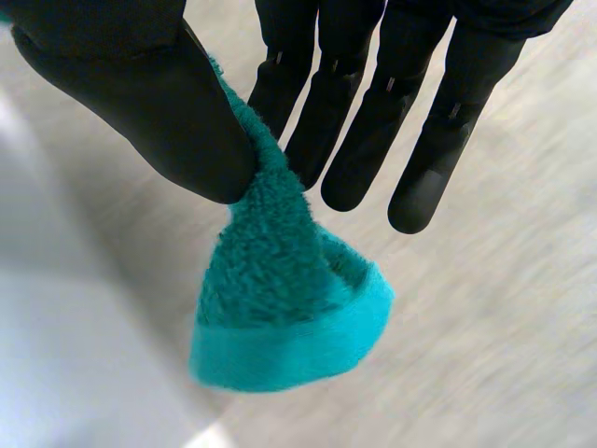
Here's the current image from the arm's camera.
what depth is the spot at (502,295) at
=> approximately 44.0 cm
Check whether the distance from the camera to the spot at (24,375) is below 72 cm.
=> yes
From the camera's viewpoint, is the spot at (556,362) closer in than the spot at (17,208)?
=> yes
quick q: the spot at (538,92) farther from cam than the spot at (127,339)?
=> no
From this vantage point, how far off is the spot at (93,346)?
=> approximately 48.9 cm
